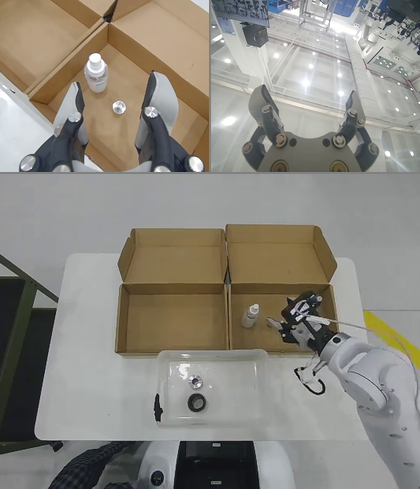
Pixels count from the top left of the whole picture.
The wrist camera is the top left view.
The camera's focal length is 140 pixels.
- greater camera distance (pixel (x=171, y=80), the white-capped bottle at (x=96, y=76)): Pixel (x=171, y=80)
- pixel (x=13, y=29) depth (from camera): 34.7 cm
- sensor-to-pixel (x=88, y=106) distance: 29.9 cm
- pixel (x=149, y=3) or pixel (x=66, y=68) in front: Pixel (x=66, y=68)
